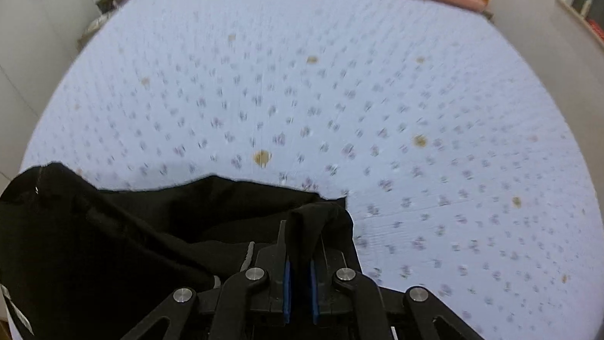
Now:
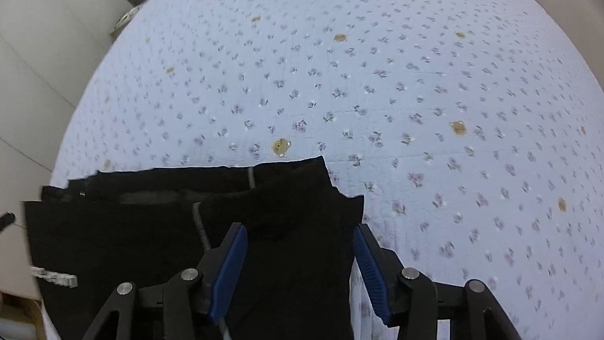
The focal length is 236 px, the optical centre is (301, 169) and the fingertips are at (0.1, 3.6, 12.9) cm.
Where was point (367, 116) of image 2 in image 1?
[339, 131]
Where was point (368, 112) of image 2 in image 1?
[340, 128]
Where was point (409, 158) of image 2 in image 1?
[378, 167]
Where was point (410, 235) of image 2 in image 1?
[385, 233]
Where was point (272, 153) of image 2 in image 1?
[254, 164]
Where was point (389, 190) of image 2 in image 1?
[363, 195]
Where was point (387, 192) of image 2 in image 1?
[361, 197]
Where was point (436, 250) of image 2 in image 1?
[409, 244]
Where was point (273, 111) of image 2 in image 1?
[253, 125]
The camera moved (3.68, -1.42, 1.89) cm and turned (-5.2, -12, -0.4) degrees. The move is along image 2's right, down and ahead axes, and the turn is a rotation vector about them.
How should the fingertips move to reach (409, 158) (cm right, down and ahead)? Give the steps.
Same point in image 1: (378, 167)
Lens distortion: too large to triangulate
Depth ~ 24.3 cm
Right of the camera ~ 12.1 cm
Down from the camera ~ -1.2 cm
From the fingertips = (right, down, depth) - fingertips = (12.1, -1.2, 24.3) - (0.1, 3.6, 12.9) = (12.0, -4.8, 11.4) cm
Between the fingers? no
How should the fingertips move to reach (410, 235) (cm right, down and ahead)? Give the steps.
Same point in image 1: (385, 233)
Lens distortion: too large to triangulate
Depth ~ 21.3 cm
Right of the camera ~ 11.0 cm
Down from the camera ~ 6.7 cm
From the fingertips = (right, down, depth) - fingertips = (11.0, 6.7, 21.3) - (0.1, 3.6, 12.9) = (10.9, 3.1, 8.4) cm
Between the fingers? no
